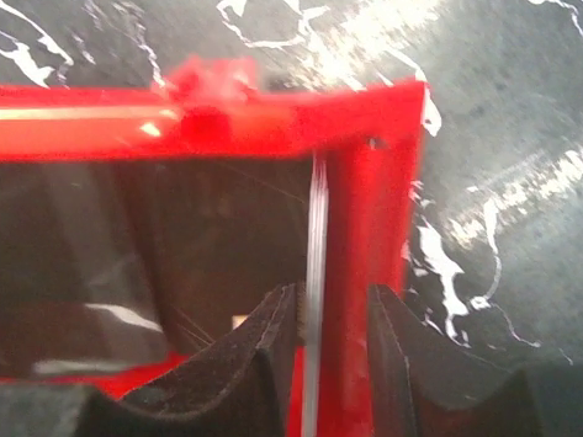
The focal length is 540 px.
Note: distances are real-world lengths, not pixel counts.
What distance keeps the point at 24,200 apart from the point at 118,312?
55 mm

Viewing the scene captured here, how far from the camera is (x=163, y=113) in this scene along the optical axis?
0.098 meters

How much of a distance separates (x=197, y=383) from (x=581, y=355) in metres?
0.173

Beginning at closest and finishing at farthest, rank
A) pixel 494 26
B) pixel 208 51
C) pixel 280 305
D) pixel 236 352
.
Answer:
1. pixel 236 352
2. pixel 280 305
3. pixel 494 26
4. pixel 208 51

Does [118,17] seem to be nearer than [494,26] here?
No

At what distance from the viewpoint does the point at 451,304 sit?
202 mm

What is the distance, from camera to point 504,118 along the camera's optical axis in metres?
0.186

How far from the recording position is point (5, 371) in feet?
0.708

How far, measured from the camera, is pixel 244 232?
0.670 ft

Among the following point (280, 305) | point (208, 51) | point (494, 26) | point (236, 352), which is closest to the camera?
point (236, 352)

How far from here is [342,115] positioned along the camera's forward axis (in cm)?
11.5

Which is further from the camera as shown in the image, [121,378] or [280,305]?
[121,378]

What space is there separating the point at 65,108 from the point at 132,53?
116 mm

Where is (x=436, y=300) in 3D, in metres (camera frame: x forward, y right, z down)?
(0.203, 0.057, 0.032)

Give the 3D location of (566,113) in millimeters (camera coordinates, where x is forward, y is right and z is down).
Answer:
(182, 98, -37)

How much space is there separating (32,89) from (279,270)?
121 mm

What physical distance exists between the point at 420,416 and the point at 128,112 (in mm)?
72

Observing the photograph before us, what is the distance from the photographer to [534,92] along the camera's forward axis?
18.3 cm

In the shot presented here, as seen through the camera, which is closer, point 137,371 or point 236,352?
point 236,352

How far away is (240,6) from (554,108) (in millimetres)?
119

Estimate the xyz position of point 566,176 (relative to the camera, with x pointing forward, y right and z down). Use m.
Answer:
(0.186, 0.100, -0.015)

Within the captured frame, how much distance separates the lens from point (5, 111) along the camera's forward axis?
4.03 inches

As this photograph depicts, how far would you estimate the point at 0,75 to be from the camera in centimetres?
22.1
